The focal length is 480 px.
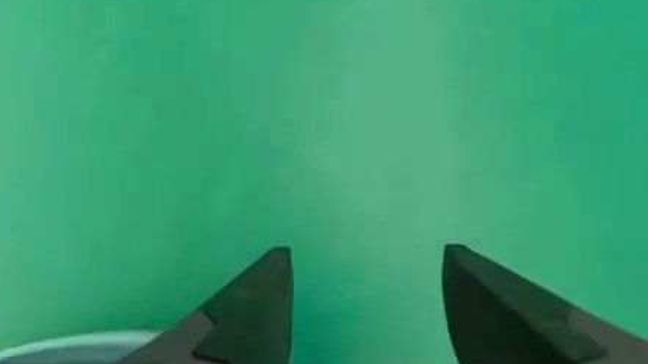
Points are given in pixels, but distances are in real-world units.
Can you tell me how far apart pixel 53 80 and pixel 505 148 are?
0.650 ft

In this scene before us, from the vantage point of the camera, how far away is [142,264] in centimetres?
19.7

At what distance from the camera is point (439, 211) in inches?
7.98

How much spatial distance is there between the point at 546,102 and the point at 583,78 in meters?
0.020

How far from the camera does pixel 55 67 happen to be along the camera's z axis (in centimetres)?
21.1

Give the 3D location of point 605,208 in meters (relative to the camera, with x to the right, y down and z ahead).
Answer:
(0.119, 0.011, 0.204)

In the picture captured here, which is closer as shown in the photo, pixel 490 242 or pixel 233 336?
pixel 233 336

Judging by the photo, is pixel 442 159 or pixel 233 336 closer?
pixel 233 336

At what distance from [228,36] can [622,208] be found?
0.185 metres

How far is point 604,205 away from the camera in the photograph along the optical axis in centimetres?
20.4

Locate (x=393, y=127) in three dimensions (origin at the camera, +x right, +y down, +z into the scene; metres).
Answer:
(0.030, -0.023, 0.208)

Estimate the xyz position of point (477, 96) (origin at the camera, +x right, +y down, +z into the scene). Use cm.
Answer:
(6.6, -3.7, 21.1)

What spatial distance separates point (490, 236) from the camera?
0.661 ft

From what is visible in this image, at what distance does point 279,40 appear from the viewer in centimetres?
21.4

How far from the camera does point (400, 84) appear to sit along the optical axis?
0.211 m

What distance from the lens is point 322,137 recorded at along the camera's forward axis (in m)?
0.207

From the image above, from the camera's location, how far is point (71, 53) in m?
0.212

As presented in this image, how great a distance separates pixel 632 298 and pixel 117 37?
0.247 meters

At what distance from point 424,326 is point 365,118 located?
0.296 feet

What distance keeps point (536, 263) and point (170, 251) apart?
5.99 inches
